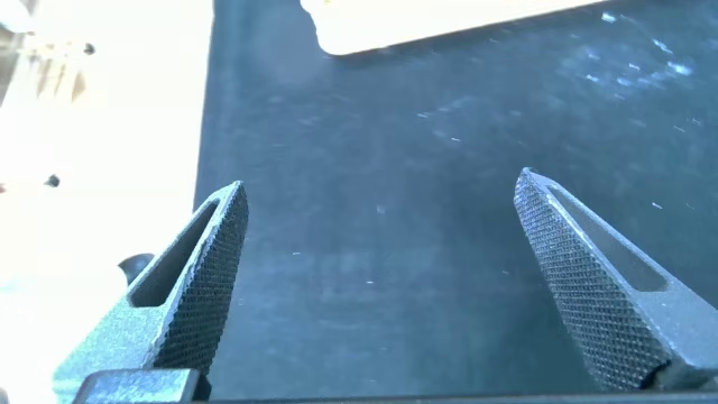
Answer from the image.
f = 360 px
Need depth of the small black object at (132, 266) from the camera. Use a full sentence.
The range from the camera to the small black object at (132, 266) is 42.5cm.

